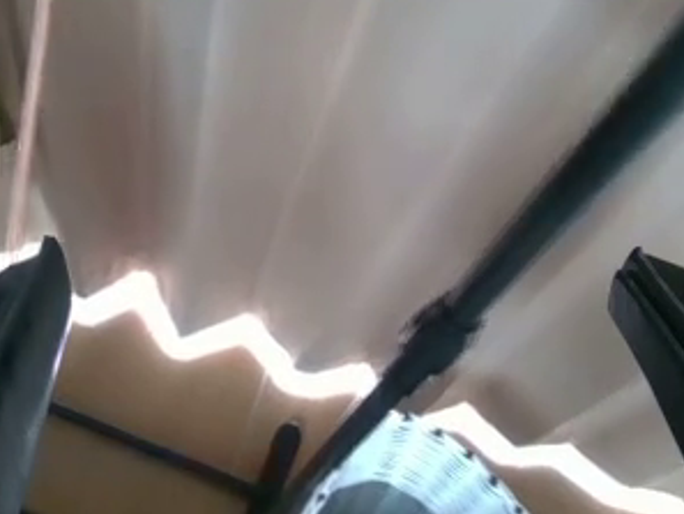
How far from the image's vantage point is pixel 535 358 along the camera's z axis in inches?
41.88

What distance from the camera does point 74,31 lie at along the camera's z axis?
2.284 ft

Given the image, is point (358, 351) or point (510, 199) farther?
point (358, 351)

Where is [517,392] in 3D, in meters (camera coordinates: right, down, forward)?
(0.265, 0.207, 1.134)

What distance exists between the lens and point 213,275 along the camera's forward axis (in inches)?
41.77

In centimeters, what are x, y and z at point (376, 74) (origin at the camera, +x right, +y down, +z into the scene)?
(3.0, -15.8, 67.0)

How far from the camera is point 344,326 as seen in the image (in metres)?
1.089

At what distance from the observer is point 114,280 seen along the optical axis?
112.2 cm

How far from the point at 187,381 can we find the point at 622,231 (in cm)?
65.3

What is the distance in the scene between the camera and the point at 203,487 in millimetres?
1058

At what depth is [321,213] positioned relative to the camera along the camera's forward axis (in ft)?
2.844

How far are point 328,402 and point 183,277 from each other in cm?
30.0

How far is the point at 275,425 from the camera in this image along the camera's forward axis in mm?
1130

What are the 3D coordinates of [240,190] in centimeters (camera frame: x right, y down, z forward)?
(-11.6, -7.6, 86.3)

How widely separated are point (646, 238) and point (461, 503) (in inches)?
13.60

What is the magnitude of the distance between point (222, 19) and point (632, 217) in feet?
1.514

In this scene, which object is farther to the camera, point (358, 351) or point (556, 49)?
point (358, 351)

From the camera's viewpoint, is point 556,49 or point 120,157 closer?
point 556,49

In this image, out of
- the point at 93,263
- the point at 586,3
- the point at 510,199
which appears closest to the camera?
the point at 586,3

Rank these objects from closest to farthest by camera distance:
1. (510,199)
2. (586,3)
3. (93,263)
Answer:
(586,3), (510,199), (93,263)

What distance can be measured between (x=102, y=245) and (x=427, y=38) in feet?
1.994

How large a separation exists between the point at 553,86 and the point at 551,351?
0.484 metres

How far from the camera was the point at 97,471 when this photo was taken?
1.032 metres
